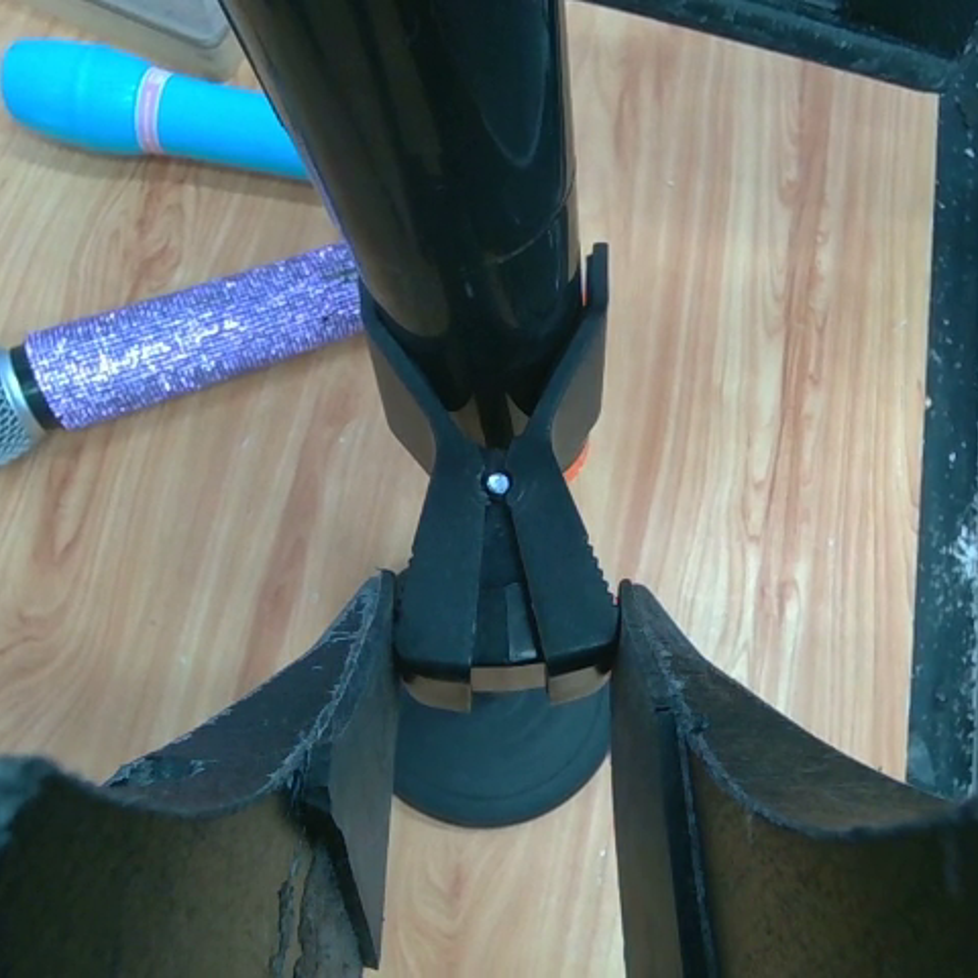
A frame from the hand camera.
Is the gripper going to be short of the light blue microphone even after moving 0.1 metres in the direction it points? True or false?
true
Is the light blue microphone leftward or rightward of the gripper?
left
